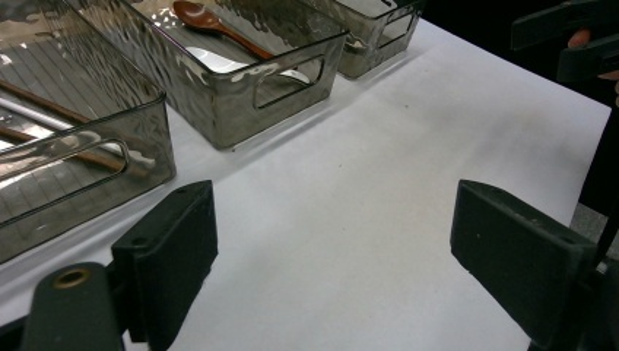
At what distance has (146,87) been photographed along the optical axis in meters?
0.210

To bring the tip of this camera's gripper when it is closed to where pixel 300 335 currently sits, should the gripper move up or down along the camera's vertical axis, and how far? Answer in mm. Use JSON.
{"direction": "down", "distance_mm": 89}

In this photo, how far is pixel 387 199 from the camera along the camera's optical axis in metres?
0.274

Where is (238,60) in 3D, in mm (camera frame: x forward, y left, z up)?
(368, 82, 134)

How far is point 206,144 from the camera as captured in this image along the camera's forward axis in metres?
0.278

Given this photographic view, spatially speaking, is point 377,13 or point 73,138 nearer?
point 73,138

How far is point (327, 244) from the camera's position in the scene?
23.5 centimetres

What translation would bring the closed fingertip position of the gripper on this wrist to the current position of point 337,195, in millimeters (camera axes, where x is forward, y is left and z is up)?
(153, -14, -9)

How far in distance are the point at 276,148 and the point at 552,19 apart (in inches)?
10.22

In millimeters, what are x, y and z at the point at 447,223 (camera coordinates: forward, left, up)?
(269, -117, -40)

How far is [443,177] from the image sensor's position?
30.4cm

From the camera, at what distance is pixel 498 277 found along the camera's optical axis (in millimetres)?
74

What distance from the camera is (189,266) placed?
3.15 inches

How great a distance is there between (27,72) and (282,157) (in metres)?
0.253

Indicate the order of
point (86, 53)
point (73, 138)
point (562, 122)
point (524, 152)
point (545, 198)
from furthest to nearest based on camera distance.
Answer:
point (562, 122)
point (524, 152)
point (545, 198)
point (86, 53)
point (73, 138)

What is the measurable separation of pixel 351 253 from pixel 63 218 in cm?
18.9

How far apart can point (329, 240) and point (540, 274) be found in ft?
0.588

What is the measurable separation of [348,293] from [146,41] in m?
0.259

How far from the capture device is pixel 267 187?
0.259 meters

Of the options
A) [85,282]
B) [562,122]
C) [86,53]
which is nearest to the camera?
[85,282]

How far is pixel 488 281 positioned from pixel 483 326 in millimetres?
175

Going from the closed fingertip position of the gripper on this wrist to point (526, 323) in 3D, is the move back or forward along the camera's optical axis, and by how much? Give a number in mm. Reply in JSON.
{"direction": "back", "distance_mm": 46}

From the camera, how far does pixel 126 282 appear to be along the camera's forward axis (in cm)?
6.5

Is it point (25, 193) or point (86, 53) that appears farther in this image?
point (86, 53)

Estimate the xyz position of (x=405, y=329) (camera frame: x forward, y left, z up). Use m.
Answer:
(0.204, -0.062, -0.100)

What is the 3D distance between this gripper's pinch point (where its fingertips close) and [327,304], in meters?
0.120

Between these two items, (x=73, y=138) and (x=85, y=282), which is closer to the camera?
(x=85, y=282)
